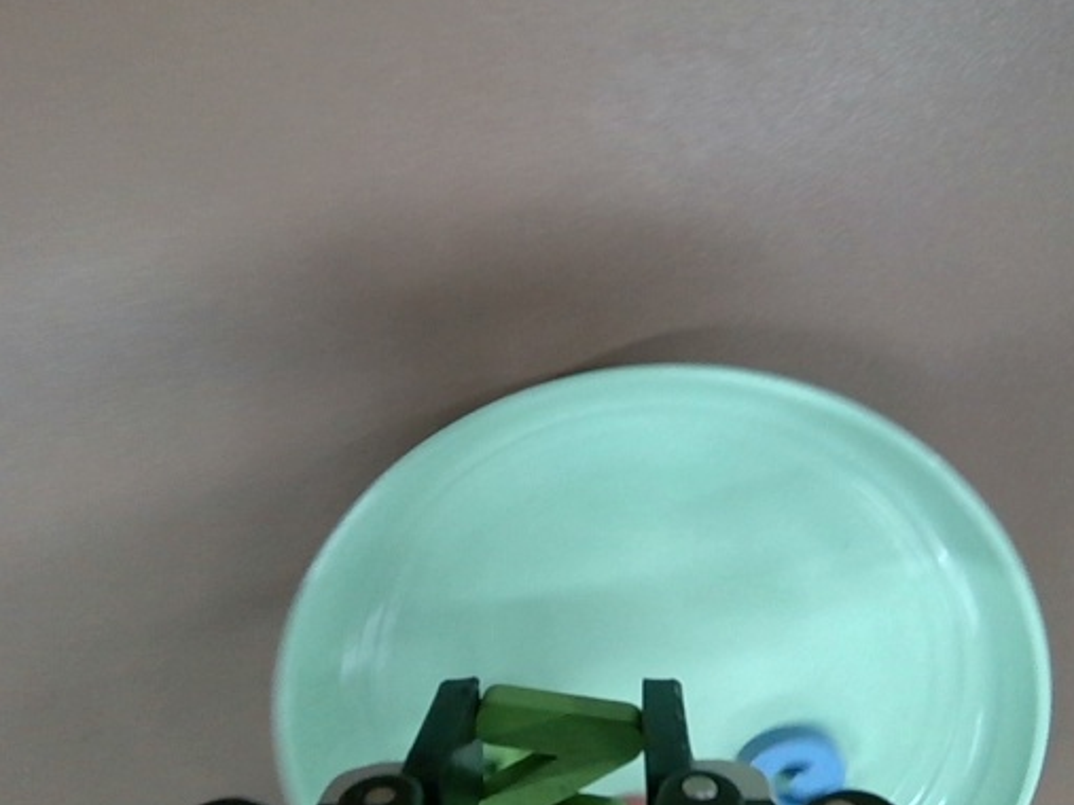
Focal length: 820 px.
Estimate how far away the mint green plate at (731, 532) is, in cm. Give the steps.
True span ≈ 17.8 cm
Edges: (307, 575), (1042, 632)
Span in pixels = √((1042 - 307)² + (632 - 575)²) = 737 px
Distance = focal length × true span / span in pixels = 820 × 17.8 / 737 = 19.8 cm
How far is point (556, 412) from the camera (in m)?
0.199
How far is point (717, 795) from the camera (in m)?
0.114
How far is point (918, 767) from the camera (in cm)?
23.1
